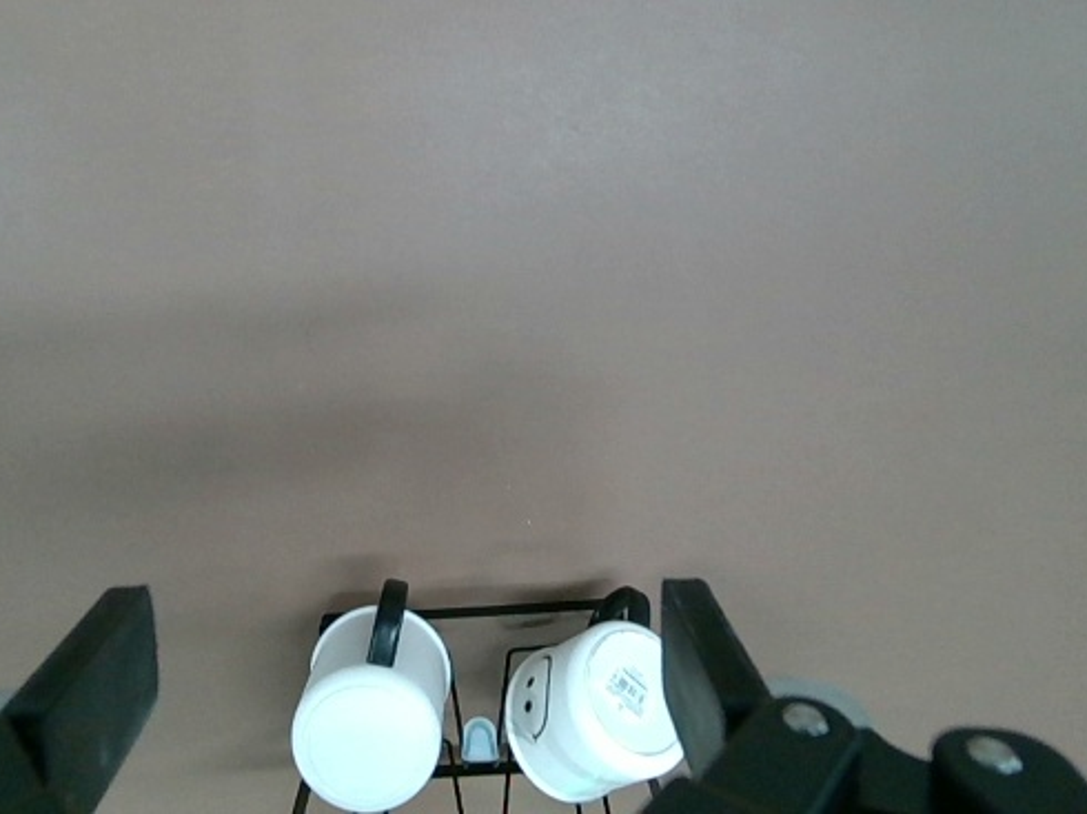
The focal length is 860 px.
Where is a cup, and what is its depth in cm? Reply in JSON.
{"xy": [364, 737], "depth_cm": 47.7}
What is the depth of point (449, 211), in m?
0.60
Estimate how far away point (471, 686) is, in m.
0.65
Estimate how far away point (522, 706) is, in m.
0.54
